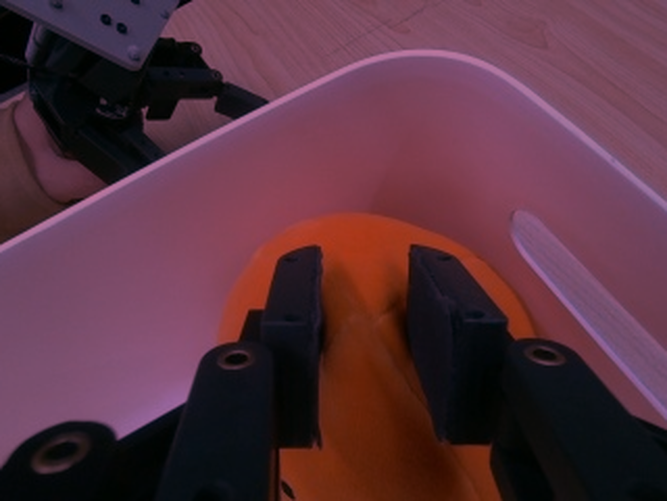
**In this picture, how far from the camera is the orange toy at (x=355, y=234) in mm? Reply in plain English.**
From where the picture was taken, the orange toy at (x=355, y=234) is about 143 mm away.

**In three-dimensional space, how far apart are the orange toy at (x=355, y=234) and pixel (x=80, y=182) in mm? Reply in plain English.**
Taking depth into account, the orange toy at (x=355, y=234) and pixel (x=80, y=182) are 209 mm apart.

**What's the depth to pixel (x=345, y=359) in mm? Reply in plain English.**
Along the camera's viewing axis, pixel (x=345, y=359) is 95 mm out.

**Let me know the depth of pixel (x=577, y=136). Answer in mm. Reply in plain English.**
Measured from the camera, pixel (x=577, y=136) is 110 mm away.

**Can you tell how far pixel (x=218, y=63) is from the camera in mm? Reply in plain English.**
From the viewpoint of this photo, pixel (x=218, y=63) is 373 mm away.

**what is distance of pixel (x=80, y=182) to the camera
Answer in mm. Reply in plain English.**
Relative to the camera, pixel (x=80, y=182) sits at a depth of 272 mm.

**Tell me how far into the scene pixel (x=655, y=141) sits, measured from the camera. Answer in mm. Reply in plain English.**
From the lens, pixel (x=655, y=141) is about 271 mm away.

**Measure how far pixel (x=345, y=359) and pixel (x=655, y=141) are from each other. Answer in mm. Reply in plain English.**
Straight-line distance, pixel (x=345, y=359) to pixel (x=655, y=141): 273 mm.

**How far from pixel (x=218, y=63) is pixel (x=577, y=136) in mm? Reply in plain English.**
The segment joining pixel (x=577, y=136) and pixel (x=218, y=63) has a length of 331 mm.

